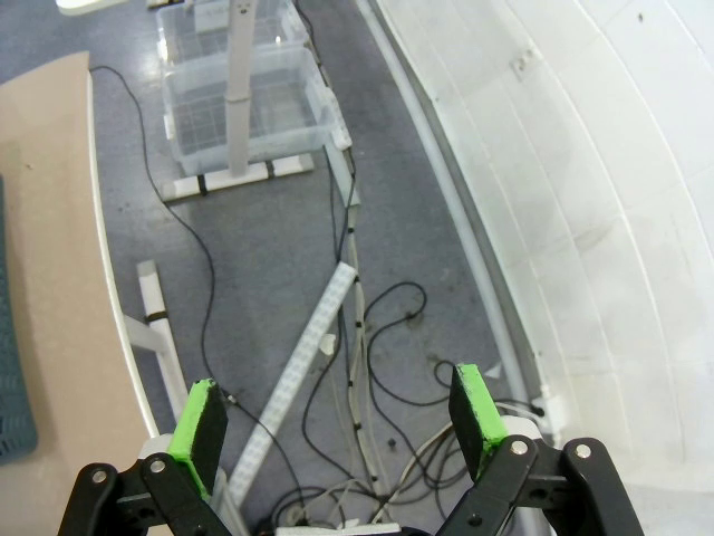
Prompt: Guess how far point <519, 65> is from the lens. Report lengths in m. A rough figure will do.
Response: 0.98 m.

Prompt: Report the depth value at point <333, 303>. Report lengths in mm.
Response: 1221 mm.

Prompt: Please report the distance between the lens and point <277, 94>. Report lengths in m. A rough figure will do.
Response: 1.37 m.

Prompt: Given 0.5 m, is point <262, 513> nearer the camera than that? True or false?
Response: False.

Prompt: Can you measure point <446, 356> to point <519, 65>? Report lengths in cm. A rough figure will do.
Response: 93 cm.

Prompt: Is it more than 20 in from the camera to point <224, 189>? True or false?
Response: True.

